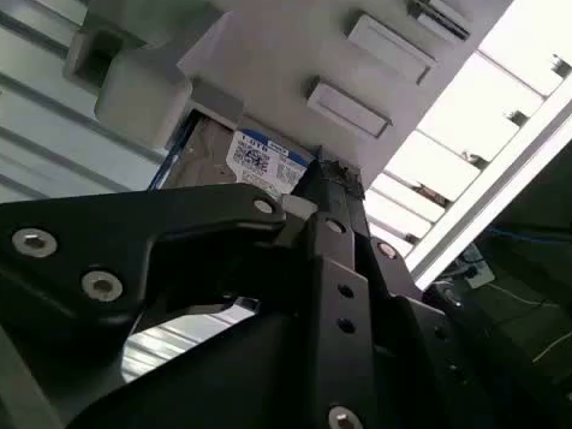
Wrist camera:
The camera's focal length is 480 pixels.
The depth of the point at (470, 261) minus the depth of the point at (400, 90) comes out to 105.2 centimeters.
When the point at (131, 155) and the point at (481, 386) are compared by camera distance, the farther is the point at (131, 155).
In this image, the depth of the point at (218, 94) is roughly 31.1 centimeters.
